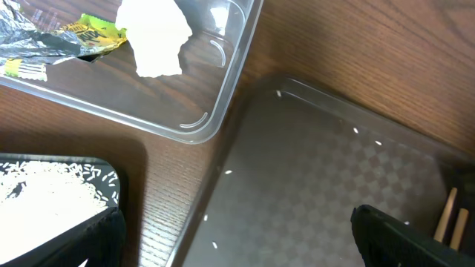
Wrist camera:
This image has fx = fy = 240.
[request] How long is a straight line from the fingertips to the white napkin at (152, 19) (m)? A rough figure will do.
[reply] 0.20 metres
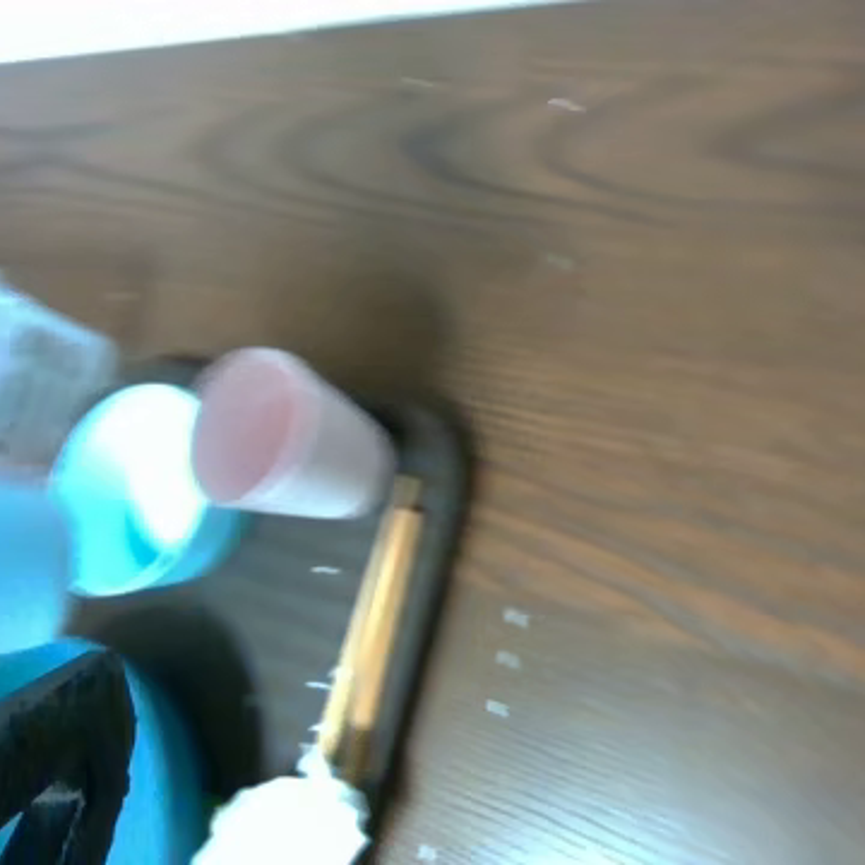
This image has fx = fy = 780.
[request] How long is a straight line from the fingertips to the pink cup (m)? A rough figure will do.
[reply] 0.29 metres
